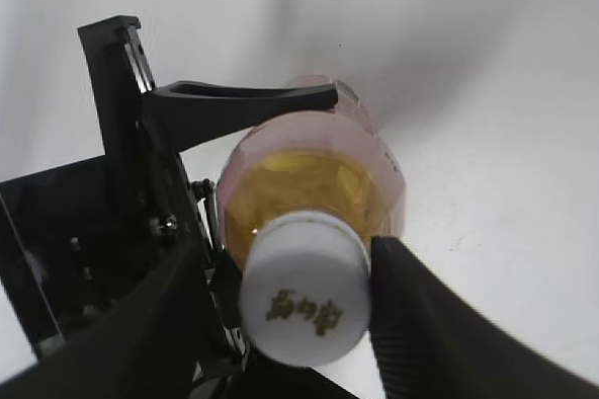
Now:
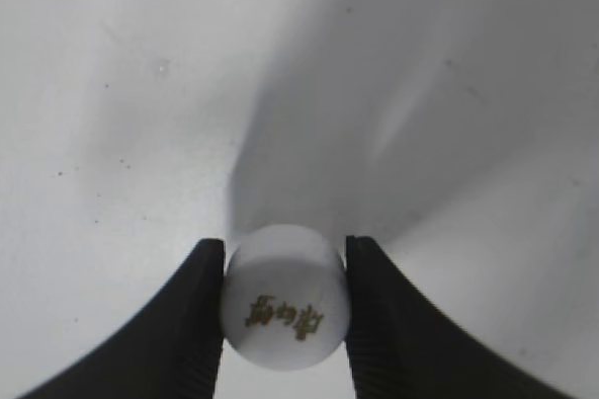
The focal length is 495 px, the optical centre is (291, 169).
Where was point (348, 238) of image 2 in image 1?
on the gripper
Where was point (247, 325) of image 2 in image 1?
moved
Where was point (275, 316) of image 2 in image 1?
moved
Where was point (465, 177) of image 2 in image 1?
out of view
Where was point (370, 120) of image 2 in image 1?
out of view
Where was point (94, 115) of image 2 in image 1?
out of view
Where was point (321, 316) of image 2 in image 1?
moved
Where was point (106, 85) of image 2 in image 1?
out of view
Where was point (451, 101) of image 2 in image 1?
out of view
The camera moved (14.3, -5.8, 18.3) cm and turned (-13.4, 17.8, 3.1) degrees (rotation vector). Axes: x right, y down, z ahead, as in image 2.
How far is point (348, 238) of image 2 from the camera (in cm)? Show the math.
Same point in image 1: it moves with the camera, so can't triangulate
Depth: about 11.6 cm
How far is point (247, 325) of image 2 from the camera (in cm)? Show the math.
Same point in image 1: it moved, so can't triangulate
Depth: about 10.4 cm
